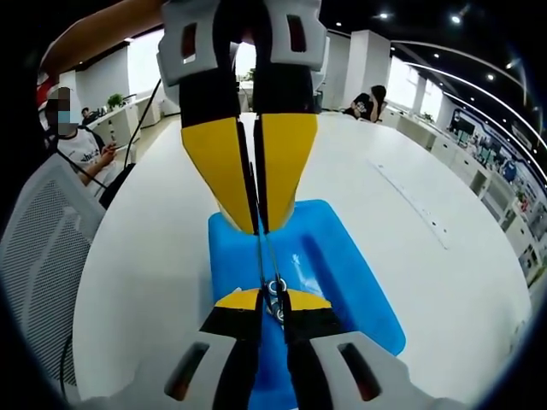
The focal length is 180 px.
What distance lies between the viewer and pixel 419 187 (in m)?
0.34

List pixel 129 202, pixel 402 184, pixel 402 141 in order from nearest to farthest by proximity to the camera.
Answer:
1. pixel 129 202
2. pixel 402 184
3. pixel 402 141

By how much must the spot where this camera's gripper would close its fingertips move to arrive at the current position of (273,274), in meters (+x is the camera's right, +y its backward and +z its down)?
(-0.006, -0.051, 0.004)

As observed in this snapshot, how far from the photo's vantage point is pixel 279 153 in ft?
0.21

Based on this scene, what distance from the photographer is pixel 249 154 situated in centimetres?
37.4

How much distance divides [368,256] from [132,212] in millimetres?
349

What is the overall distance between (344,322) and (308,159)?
316mm

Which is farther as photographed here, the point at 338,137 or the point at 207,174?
the point at 338,137

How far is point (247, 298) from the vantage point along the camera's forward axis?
9.1 centimetres

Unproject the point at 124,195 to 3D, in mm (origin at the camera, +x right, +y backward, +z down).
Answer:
(-284, -252, -27)

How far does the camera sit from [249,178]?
0.07m

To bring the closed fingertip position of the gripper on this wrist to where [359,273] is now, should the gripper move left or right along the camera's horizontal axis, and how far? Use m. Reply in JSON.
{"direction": "right", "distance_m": 0.068}

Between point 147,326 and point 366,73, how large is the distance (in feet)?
15.34

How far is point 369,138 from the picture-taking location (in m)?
0.56

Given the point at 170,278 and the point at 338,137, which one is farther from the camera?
the point at 338,137

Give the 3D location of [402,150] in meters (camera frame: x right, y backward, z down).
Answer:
(0.474, -0.526, -0.219)

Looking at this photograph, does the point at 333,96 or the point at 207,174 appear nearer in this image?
the point at 207,174

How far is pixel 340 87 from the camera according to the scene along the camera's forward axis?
3516 mm

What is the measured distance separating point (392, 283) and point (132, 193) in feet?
1.41

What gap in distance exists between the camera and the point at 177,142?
16.80 inches

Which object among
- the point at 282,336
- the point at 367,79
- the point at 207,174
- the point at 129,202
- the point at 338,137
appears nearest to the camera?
the point at 207,174

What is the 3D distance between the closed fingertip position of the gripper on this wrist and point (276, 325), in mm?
42

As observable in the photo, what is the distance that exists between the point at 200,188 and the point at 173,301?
18.6cm

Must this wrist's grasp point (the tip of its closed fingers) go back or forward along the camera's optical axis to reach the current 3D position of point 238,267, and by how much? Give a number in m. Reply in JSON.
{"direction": "forward", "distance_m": 0.053}

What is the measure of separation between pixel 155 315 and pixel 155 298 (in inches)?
0.76

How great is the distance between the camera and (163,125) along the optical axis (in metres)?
3.08

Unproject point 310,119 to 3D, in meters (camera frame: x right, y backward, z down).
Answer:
(0.013, -0.060, -0.033)
